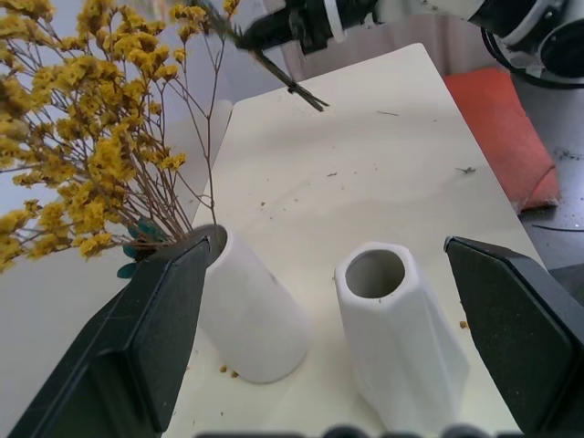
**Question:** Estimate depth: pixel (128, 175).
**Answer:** Approximately 20.0 centimetres

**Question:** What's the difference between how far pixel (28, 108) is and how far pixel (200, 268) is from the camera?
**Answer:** Approximately 8.0 centimetres

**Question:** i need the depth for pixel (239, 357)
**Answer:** Approximately 27.4 centimetres

